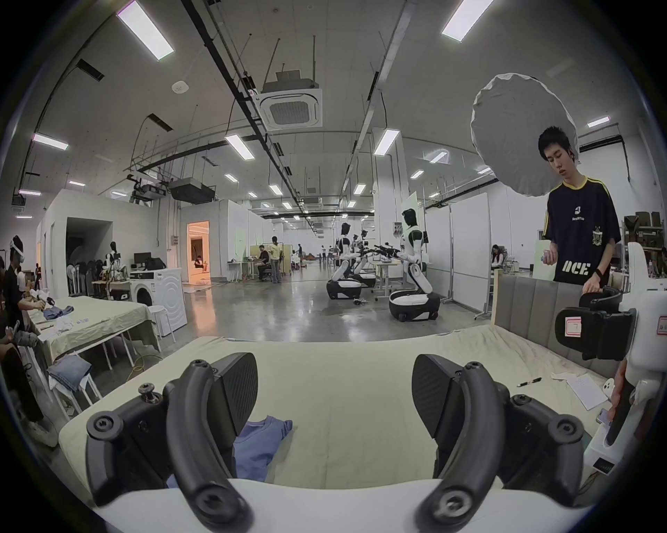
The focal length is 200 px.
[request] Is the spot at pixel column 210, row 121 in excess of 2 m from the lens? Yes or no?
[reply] Yes
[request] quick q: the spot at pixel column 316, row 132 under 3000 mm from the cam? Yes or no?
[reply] No
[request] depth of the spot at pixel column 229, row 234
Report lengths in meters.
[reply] 6.641 m
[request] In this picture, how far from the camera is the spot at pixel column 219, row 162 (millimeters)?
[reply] 6848 mm
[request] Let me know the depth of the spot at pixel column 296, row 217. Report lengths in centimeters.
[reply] 792.6 cm
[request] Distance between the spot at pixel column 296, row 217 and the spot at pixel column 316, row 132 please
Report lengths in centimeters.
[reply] 351.0 cm
